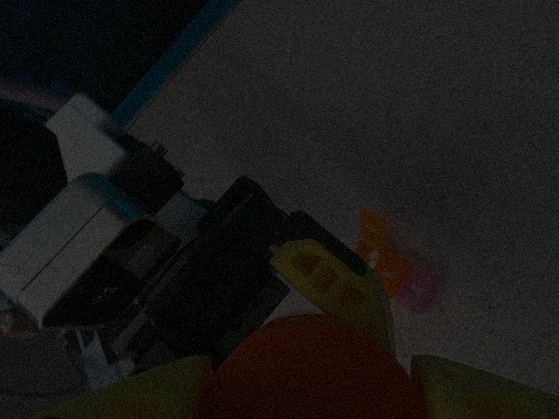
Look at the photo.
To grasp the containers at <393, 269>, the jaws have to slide right.
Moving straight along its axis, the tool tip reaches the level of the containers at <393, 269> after 9 inches.
